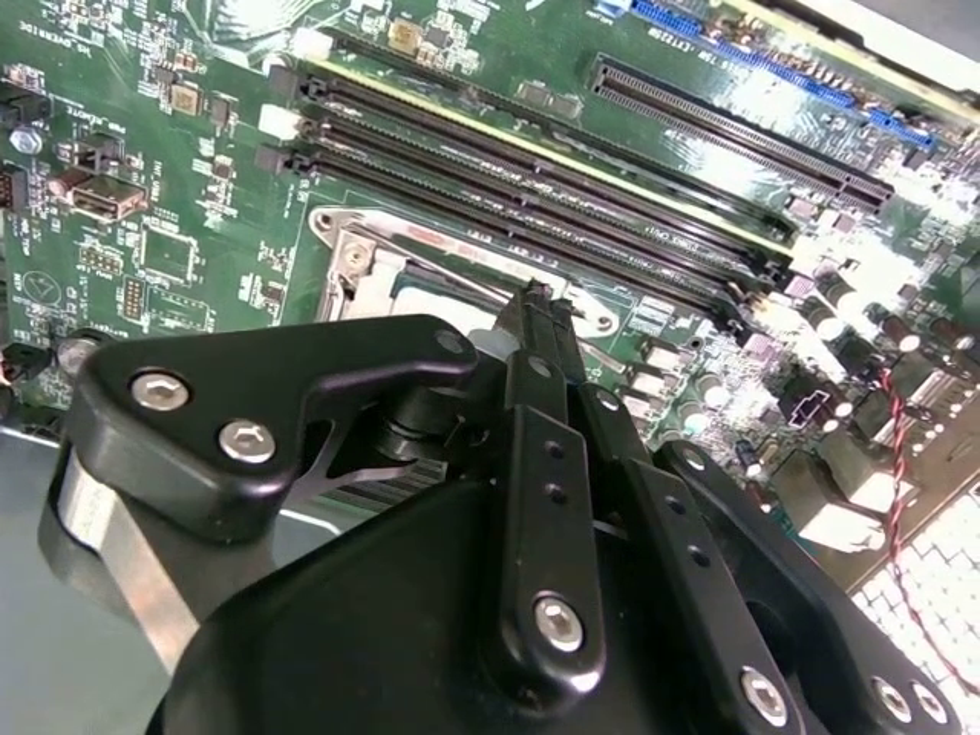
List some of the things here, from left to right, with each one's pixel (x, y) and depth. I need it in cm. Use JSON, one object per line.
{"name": "green motherboard", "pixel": [738, 212], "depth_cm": 17.7}
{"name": "red twisted wire", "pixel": [896, 401], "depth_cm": 18.1}

